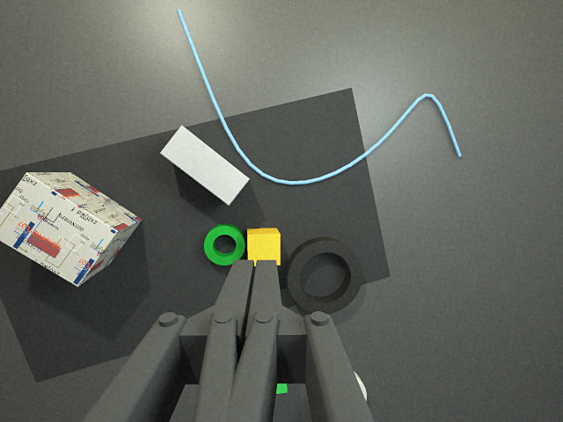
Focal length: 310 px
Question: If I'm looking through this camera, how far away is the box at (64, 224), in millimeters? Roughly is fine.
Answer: It's roughly 340 mm from the lens.

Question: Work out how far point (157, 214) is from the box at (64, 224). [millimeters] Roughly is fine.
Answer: 116 mm or so.

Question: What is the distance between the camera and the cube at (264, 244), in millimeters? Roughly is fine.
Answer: That's 418 mm.

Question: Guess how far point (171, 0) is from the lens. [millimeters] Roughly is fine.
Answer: Its depth is about 407 mm.

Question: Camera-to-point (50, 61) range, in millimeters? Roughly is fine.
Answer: Estimated at 398 mm.

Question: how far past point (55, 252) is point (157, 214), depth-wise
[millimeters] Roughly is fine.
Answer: I'd say 95 mm.

